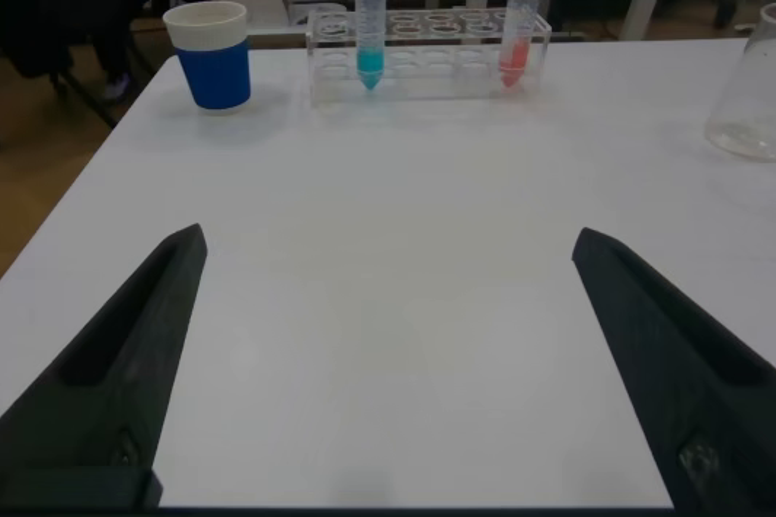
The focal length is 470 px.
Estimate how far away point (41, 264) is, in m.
0.329
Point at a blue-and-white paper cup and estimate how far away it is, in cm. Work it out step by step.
Pixel: (213, 73)
Endpoints: (179, 58), (246, 55)
Apparent span = sqrt((246 - 179)^2 + (58 - 55)^2) = 67 px
Real span ≈ 6.3 cm
Depth = focal length * real span / apparent span = 470 * 6.3 / 67 = 44.2 cm
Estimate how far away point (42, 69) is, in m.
1.593
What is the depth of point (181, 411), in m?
0.245
